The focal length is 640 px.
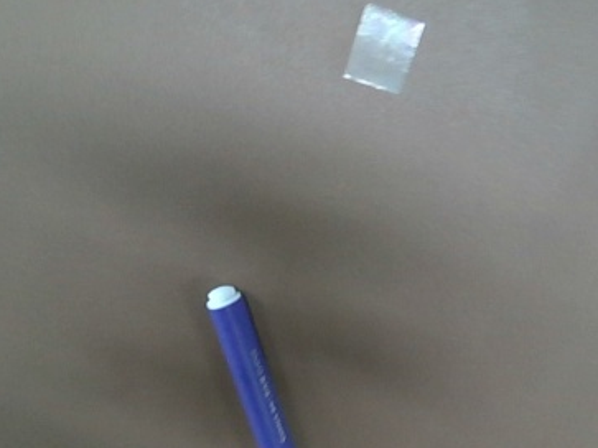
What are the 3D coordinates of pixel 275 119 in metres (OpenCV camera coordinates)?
(-0.009, -0.042, 0.261)

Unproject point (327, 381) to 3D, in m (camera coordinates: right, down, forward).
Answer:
(0.013, 0.071, 0.286)

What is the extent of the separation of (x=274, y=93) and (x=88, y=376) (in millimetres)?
152

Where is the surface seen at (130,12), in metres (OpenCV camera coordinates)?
(-0.066, -0.083, 0.254)

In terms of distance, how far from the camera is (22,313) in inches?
11.22

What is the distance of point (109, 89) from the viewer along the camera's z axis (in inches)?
10.30

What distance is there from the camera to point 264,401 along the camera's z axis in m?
0.279

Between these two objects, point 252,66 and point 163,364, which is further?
point 163,364

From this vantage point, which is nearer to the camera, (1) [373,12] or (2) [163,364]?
(1) [373,12]

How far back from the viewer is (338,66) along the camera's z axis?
255 millimetres

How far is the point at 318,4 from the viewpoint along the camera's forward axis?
0.250 m

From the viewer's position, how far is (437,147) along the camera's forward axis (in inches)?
10.24

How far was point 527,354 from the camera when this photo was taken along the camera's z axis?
278mm

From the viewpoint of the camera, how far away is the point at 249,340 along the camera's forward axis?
276 mm

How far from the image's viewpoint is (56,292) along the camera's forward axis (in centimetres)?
28.2

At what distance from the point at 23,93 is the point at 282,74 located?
0.348 feet

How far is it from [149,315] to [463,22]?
0.590ft

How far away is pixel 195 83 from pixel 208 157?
0.030 meters

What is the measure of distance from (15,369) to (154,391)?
0.064 m

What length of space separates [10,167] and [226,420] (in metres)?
0.146
